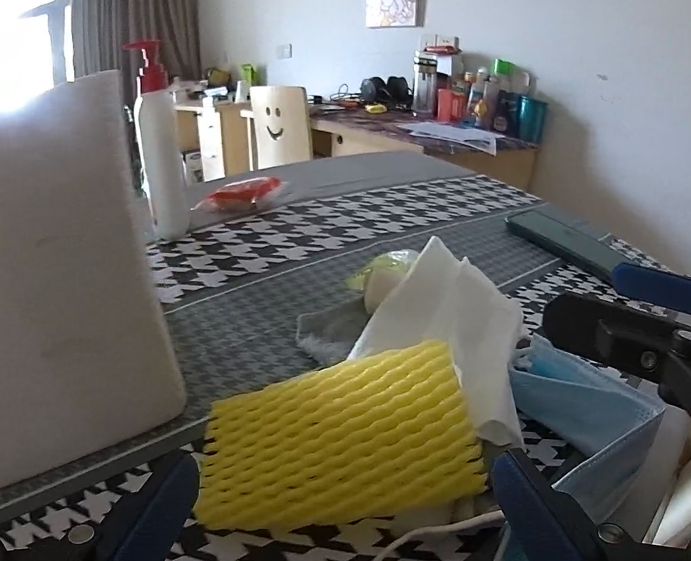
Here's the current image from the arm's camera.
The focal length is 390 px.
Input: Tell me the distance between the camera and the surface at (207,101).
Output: 169.6 cm or so.
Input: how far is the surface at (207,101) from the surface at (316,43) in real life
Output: About 64.8 cm, straight-line.
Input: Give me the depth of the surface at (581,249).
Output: About 34.6 cm from the camera.
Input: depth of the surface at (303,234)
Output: 36.0 cm.
